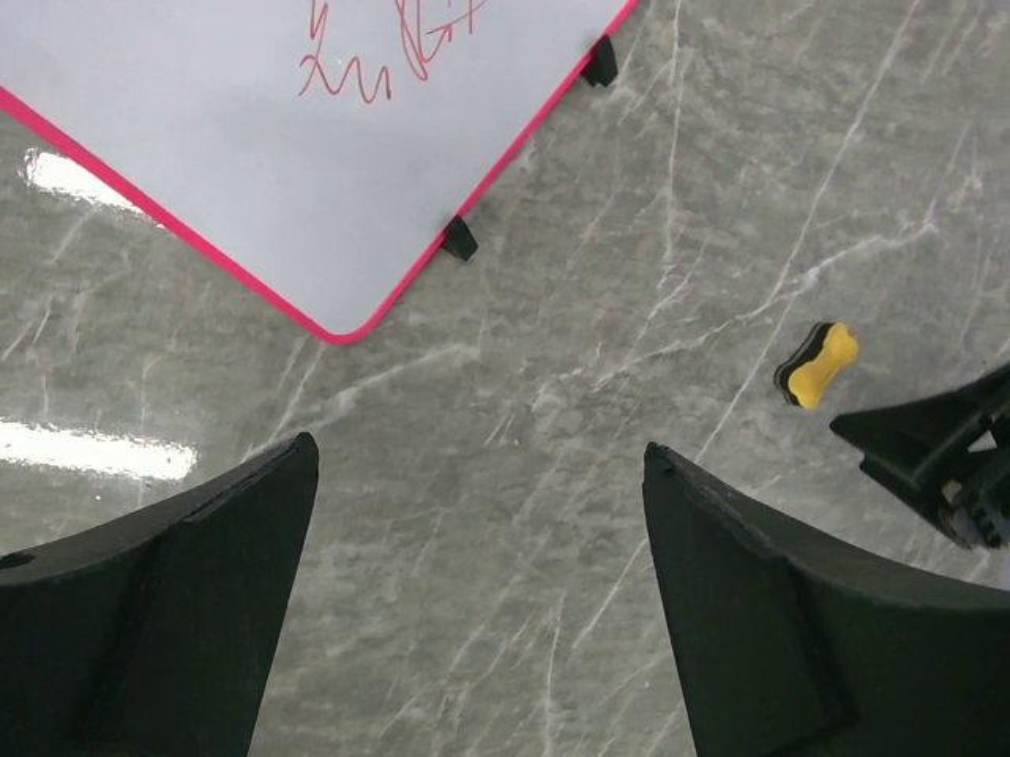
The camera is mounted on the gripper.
Q: From where the camera stands, is the white board @ x=205, y=109 or the small yellow eraser @ x=829, y=347 closer? Return JSON.
A: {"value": "white board"}
Q: how wide the small yellow eraser @ x=829, y=347 is, in mm? Return JSON.
A: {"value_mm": 35}
Q: Give me the longest visible dimension of the small yellow eraser @ x=829, y=347. (in mm) Return JSON.
A: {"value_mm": 77}
